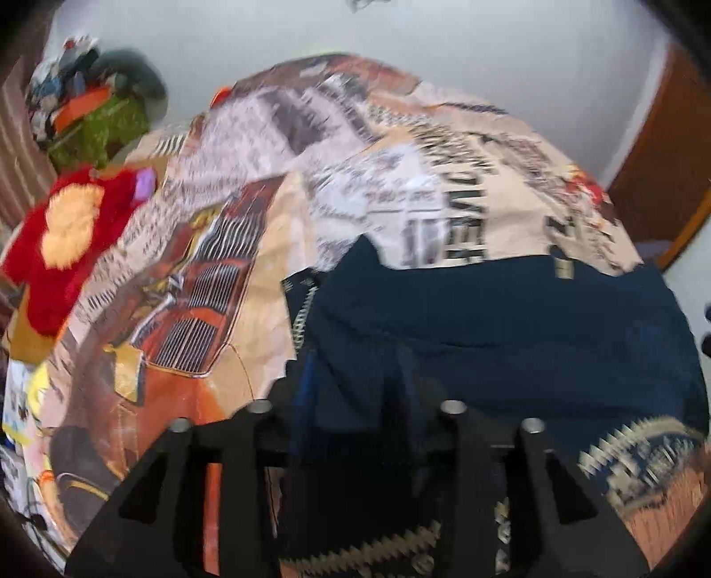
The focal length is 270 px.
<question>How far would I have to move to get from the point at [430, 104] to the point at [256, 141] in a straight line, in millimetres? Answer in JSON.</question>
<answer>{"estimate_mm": 340}</answer>
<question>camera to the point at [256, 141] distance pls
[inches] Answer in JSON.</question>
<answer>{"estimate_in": 13.2}</answer>
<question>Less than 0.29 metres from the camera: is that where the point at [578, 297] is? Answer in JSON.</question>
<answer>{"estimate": true}</answer>
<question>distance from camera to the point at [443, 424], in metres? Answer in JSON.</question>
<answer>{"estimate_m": 0.071}</answer>
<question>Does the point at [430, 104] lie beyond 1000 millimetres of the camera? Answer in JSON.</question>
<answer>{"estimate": false}</answer>
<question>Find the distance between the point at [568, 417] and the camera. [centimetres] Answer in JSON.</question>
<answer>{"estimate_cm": 10.9}</answer>
